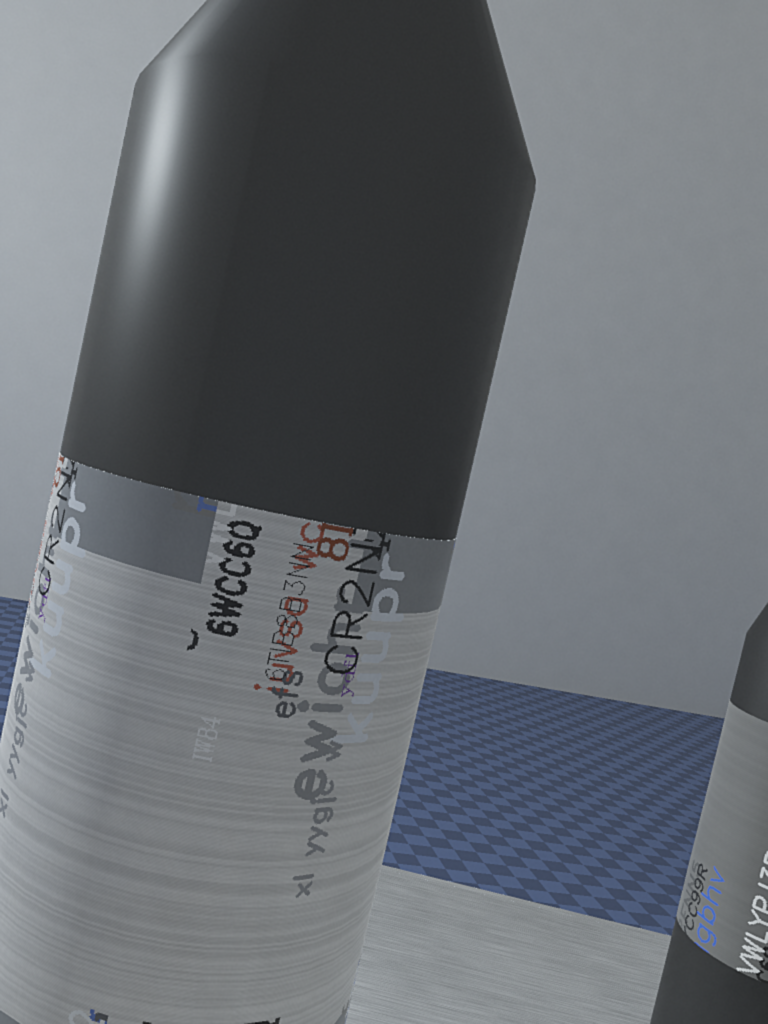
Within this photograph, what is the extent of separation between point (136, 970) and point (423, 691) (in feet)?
7.789

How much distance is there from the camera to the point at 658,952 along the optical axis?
389mm

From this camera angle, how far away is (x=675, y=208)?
2.839 metres

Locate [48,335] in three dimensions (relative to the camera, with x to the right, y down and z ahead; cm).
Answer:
(-85.3, -44.9, 248.1)

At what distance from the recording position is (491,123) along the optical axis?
0.184 meters

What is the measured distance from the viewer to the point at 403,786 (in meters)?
1.752

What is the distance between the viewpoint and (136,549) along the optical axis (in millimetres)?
177

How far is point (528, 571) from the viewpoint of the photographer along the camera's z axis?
9.369 feet

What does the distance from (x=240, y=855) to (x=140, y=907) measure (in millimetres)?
20

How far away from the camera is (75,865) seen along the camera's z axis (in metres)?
0.180

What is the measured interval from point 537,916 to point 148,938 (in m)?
0.258

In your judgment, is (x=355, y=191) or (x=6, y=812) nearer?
(x=355, y=191)

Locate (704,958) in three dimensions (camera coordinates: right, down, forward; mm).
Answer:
(100, 140, 306)

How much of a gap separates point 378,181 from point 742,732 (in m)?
0.219

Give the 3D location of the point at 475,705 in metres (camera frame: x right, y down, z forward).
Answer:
(0.234, 0.494, 2.492)

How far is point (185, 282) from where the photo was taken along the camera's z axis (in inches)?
6.89

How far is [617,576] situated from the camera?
2.924 meters

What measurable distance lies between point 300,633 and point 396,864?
4.343 ft

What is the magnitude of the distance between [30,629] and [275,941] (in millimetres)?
78
